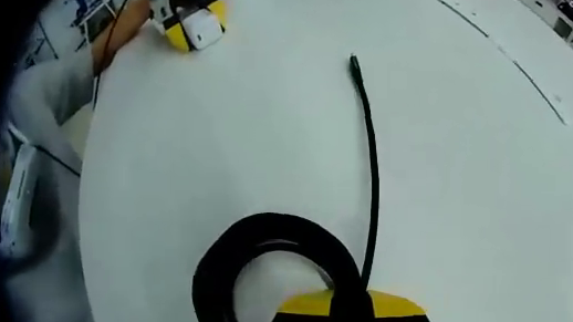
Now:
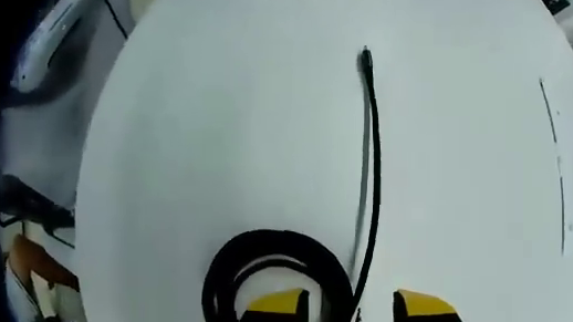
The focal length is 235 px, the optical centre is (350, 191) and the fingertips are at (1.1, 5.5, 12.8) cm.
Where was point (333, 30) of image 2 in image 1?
[231, 69]
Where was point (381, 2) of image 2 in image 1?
[262, 26]
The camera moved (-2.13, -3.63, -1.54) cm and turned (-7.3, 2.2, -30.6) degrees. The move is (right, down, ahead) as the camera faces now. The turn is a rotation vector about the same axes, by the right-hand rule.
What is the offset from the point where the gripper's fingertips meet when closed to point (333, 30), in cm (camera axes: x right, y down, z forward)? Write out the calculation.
Match in image 1: (231, 69)
Lens distortion: too large to triangulate
Depth by eye ≈ 16.8 cm
Right of the camera ≈ -1.5 cm
Down from the camera ≈ -14.0 cm
From the fingertips = (right, down, depth) - fingertips = (-1.5, -14.0, 16.8) - (1.1, 5.5, 12.8) = (-2.6, -19.5, 4.0) cm
Would the fingertips close on that exact spot? no
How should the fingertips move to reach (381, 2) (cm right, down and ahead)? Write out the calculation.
Match in image 1: (262, 26)
Lens distortion: too large to triangulate
Depth by eye ≈ 19.1 cm
Right of the camera ≈ 3.3 cm
Down from the camera ≈ -20.5 cm
From the fingertips = (right, down, depth) - fingertips = (3.3, -20.5, 19.1) - (1.1, 5.5, 12.8) = (2.2, -26.0, 6.3) cm
Would the fingertips close on that exact spot? no
